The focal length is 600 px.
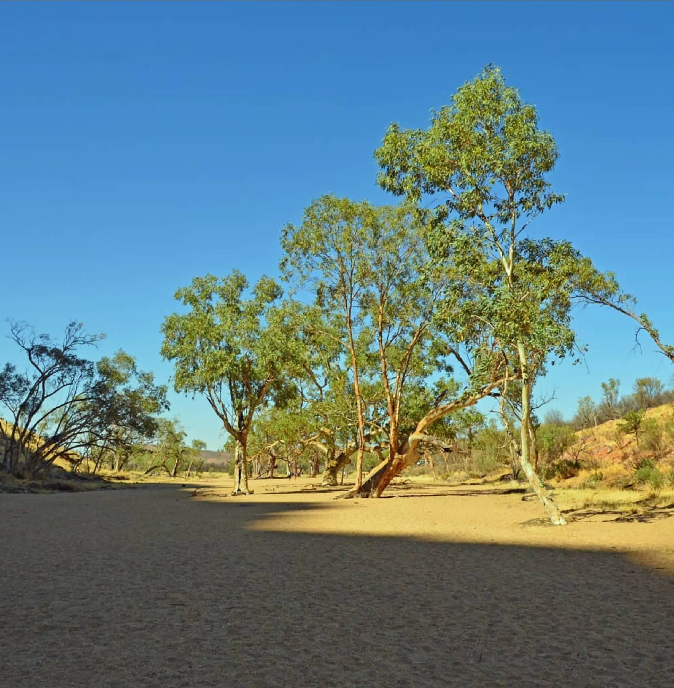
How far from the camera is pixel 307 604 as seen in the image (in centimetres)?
654

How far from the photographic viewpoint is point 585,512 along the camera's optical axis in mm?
17703

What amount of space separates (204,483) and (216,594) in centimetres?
4857

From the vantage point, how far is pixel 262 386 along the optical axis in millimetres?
30359

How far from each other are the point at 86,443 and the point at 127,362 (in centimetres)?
786

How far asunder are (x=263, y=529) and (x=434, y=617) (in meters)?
8.35

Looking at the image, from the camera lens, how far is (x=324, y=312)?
86.8 ft

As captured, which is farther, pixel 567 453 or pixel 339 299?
pixel 567 453

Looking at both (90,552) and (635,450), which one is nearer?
(90,552)

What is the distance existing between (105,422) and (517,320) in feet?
118

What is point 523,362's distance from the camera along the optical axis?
13930 millimetres

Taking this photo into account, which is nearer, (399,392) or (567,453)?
(399,392)

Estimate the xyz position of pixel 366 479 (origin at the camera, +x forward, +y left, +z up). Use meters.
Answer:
(27.53, -1.36, -6.20)

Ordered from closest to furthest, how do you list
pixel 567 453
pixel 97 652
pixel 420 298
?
pixel 97 652, pixel 420 298, pixel 567 453

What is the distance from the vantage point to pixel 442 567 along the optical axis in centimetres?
900

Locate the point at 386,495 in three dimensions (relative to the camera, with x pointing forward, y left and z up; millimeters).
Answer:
(29547, -2448, -7438)

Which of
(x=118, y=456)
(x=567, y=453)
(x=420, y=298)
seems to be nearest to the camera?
(x=420, y=298)

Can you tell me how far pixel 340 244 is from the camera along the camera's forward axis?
2403cm

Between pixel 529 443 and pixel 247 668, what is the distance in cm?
1256

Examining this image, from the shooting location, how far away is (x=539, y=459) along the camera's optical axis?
40.8m

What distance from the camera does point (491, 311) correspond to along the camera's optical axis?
46.2ft

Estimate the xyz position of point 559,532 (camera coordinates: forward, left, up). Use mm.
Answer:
(13375, -4963, -4196)

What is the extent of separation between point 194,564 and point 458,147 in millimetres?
12409
